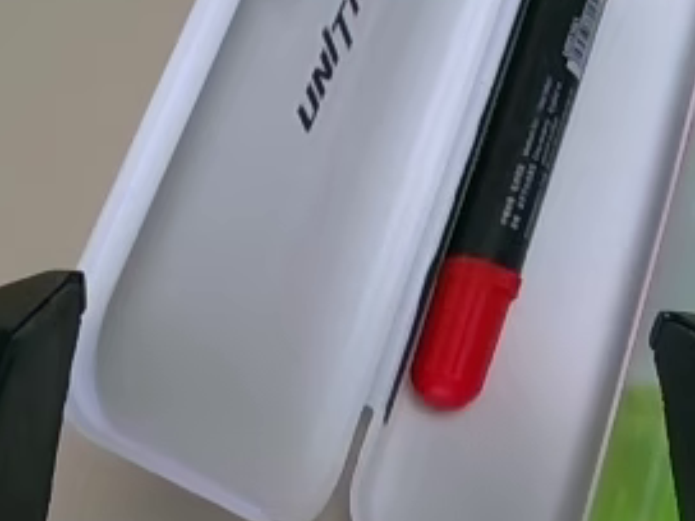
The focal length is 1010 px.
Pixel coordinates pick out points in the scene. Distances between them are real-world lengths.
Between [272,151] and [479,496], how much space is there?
8.7cm

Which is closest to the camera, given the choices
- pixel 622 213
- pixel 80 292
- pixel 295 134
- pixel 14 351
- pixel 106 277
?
pixel 14 351

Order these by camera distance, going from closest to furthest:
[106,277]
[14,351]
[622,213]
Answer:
[14,351] < [106,277] < [622,213]

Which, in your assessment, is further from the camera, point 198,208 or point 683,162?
point 683,162

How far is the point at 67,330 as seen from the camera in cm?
11.4

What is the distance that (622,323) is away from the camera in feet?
0.76

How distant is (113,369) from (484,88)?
129 mm

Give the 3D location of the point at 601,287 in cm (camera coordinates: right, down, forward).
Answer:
(5.8, 0.6, 23.6)

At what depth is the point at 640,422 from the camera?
0.705 ft

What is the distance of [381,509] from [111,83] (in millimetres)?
141

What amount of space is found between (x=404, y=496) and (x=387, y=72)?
0.312ft

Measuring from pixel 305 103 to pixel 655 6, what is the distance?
0.366ft

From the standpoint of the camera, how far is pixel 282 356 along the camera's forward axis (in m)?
0.20

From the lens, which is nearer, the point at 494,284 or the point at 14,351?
the point at 14,351

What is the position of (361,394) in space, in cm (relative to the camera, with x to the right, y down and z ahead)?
(0.3, 3.0, 22.3)

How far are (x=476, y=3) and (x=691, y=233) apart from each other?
8.1cm

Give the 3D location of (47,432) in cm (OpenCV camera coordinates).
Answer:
(-3.2, 1.8, 10.6)

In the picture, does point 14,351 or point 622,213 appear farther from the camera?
point 622,213

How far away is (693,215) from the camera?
0.738ft

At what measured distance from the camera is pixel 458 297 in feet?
0.75

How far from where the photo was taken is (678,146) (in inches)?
9.77

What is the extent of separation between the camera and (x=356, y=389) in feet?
0.73

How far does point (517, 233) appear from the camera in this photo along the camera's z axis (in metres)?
0.23
